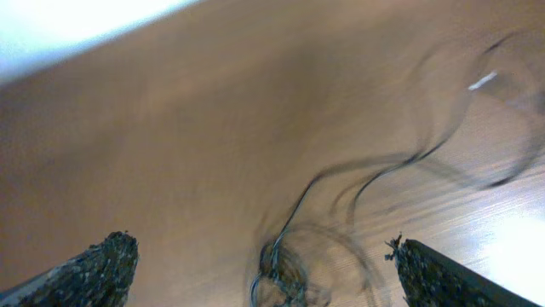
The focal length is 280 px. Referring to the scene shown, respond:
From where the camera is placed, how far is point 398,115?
0.339 m

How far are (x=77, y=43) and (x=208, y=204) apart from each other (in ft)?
1.007

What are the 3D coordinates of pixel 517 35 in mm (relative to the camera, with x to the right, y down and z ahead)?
(295, -143, 331)

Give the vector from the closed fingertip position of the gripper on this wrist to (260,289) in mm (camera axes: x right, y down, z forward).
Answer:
(-15, 134, 245)

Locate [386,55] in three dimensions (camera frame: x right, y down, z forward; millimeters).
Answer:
(142, -125, 347)

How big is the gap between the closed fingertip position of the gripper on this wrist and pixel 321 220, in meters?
0.256

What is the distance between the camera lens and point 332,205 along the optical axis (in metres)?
0.339

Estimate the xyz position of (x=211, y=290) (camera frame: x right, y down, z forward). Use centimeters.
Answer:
(-7.8, 17.2, 34.7)

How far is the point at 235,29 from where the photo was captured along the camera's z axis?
373 mm

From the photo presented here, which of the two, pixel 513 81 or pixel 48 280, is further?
pixel 513 81

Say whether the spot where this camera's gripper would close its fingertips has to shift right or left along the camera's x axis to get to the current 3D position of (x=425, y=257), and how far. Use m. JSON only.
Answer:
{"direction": "right", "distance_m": 0.047}

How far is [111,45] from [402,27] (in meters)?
0.398

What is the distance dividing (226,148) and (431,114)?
0.848 ft

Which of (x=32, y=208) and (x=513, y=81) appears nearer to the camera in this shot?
(x=513, y=81)

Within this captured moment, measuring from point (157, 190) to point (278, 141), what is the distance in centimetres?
17.4

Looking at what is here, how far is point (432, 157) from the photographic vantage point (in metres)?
0.331

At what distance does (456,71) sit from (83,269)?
402 millimetres

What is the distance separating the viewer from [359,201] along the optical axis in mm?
336

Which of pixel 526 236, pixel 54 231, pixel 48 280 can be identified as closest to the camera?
pixel 48 280

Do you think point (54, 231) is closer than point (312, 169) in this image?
No

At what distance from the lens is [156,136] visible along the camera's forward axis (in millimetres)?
373

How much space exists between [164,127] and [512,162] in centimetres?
43.2

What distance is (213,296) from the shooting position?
1.136 feet

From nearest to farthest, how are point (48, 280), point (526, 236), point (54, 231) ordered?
point (48, 280) < point (526, 236) < point (54, 231)

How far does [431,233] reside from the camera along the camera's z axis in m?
0.324

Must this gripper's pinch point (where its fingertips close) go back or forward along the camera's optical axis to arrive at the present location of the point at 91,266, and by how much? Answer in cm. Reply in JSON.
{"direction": "back", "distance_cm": 2.4}

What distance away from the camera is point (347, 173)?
1.116ft
